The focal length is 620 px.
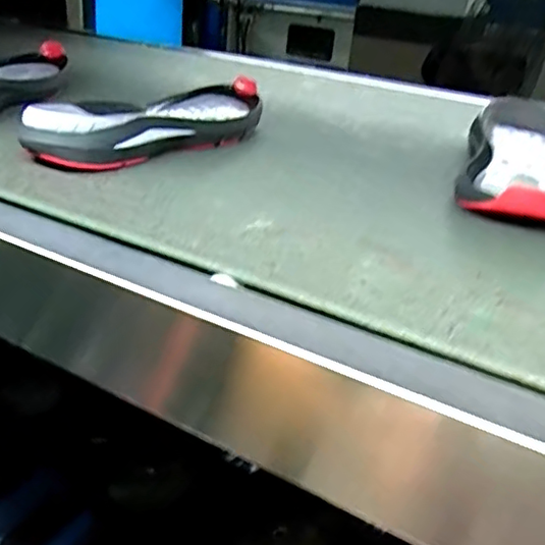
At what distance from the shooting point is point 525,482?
2.049 ft

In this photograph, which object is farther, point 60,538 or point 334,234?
point 60,538

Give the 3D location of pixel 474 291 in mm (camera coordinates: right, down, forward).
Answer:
(138, 13, 437)

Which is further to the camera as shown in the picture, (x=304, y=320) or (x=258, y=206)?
(x=258, y=206)

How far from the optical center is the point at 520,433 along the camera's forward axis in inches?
11.90

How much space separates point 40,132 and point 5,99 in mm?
186

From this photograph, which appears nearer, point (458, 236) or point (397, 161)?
point (458, 236)

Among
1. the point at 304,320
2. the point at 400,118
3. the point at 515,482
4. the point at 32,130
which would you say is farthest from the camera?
the point at 400,118

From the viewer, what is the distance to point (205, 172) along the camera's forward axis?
0.59 metres

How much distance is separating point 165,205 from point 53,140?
0.13 m

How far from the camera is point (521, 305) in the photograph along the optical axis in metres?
0.43

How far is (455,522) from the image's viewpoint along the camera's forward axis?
63.5cm

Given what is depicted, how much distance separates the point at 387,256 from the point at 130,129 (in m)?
0.27

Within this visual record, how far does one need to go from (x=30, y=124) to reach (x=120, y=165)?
0.290 ft

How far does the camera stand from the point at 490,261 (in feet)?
1.59

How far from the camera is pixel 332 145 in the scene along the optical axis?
2.320 ft

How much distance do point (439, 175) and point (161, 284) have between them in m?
0.37

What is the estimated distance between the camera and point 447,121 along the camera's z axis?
79.8cm

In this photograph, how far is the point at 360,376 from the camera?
1.088 feet

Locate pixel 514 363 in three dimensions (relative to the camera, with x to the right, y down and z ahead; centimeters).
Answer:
(13.7, 5.1, 36.5)

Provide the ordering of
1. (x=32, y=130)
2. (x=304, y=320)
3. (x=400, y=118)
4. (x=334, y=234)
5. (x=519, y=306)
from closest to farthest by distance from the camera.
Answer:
(x=304, y=320)
(x=519, y=306)
(x=334, y=234)
(x=32, y=130)
(x=400, y=118)

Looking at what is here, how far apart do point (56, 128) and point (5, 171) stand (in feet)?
0.24

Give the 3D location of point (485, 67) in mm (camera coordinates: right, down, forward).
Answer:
(638, -617, 1906)
